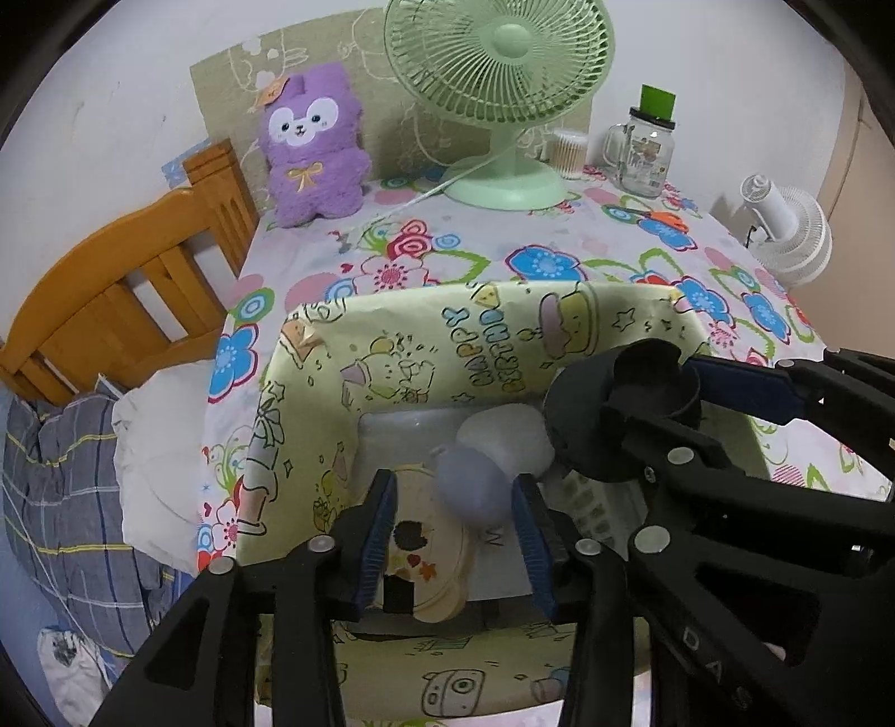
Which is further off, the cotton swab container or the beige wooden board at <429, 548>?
the cotton swab container

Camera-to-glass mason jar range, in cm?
approx. 34.9 centimetres

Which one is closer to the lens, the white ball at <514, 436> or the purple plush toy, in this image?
the white ball

